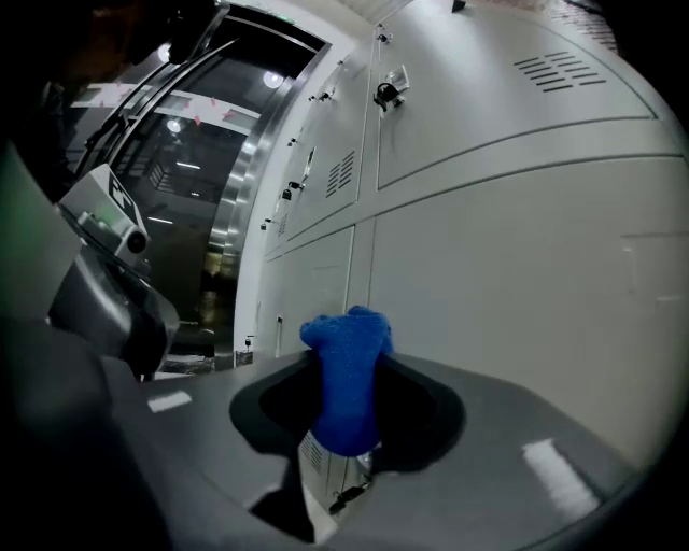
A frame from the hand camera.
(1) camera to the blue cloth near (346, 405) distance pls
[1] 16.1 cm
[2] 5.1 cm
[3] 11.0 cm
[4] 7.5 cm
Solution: [4]
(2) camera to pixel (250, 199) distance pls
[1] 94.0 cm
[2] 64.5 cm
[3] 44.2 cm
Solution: [2]
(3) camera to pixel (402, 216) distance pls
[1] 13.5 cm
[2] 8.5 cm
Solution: [1]
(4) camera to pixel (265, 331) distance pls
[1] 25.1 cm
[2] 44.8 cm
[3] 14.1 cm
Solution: [2]
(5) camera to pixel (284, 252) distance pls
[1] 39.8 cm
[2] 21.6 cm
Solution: [1]
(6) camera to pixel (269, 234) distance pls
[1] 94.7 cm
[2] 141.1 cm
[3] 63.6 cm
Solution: [3]
